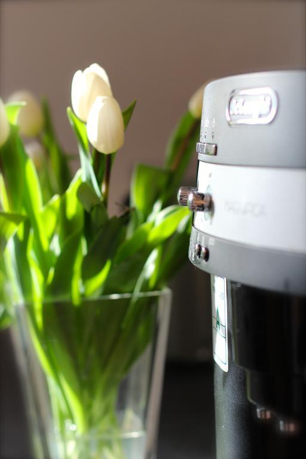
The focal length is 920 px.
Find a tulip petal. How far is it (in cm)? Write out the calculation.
Location: (106, 125)
Edges: (104, 96), (107, 153)
Span in the image = sqrt((107 - 104)^2 + (153 - 96)^2) = 57 px
Actual span ≈ 5.0 cm
Distance from the camera = focal length * actual span / span in the image = 920 * 5.0 / 57 = 80.7 cm
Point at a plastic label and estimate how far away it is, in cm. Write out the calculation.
Location: (219, 322)
Edges: (216, 275), (223, 370)
Span in the image = sqrt((223 - 216)^2 + (370 - 275)^2) = 95 px
Actual span ≈ 7.1 cm
Distance from the camera = focal length * actual span / span in the image = 920 * 7.1 / 95 = 68.8 cm
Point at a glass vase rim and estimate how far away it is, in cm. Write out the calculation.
Location: (100, 297)
Edges: (15, 303), (171, 291)
Span in the image = sqrt((171 - 15)^2 + (303 - 291)^2) = 156 px
Actual span ≈ 15.4 cm
Distance from the camera = focal length * actual span / span in the image = 920 * 15.4 / 156 = 90.8 cm
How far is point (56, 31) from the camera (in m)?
1.341
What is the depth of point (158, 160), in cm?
134.9
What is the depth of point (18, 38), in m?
1.344
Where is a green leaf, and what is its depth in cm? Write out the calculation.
Location: (55, 154)
Edges: (43, 99), (63, 191)
Span in the image = sqrt((63 - 43)^2 + (191 - 99)^2) = 94 px
Actual span ≈ 10.6 cm
Distance from the camera = focal length * actual span / span in the image = 920 * 10.6 / 94 = 103.7 cm
